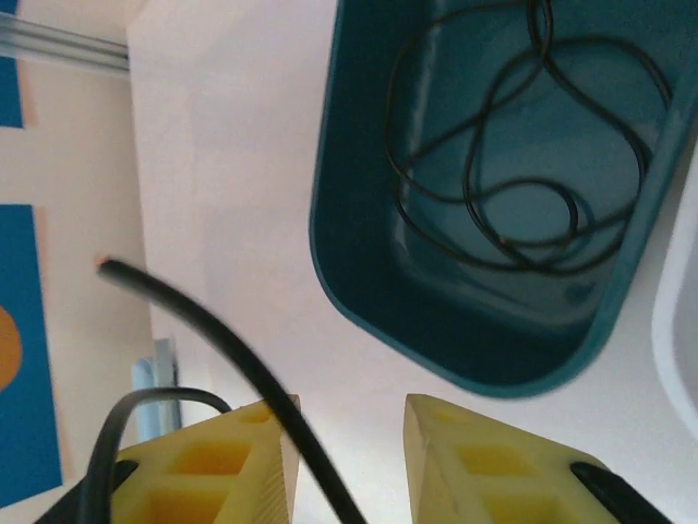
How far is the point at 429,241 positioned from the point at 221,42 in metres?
0.324

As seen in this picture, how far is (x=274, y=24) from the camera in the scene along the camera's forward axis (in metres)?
0.366

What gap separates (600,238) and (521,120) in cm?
7.0

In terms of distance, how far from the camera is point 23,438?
591mm

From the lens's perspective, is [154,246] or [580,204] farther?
[154,246]

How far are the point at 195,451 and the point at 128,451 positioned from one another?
0.010 m

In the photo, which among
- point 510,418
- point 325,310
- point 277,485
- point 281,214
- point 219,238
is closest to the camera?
point 277,485

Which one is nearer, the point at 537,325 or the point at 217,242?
the point at 537,325

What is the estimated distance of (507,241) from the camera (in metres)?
0.227

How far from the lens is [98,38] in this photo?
64.0 centimetres

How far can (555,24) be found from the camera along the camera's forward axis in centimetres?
20.1

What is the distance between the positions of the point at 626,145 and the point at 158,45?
0.565m

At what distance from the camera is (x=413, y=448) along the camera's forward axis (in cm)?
8.1

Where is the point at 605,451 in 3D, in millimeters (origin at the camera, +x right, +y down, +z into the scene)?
(125, 91, 204)

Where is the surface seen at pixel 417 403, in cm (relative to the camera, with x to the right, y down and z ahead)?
(1.4, 2.8, 8.5)

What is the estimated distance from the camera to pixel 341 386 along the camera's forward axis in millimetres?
342

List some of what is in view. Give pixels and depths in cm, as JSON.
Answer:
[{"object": "teal bin", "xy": [360, 295], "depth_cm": 24.3}]

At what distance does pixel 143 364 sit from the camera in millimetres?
588
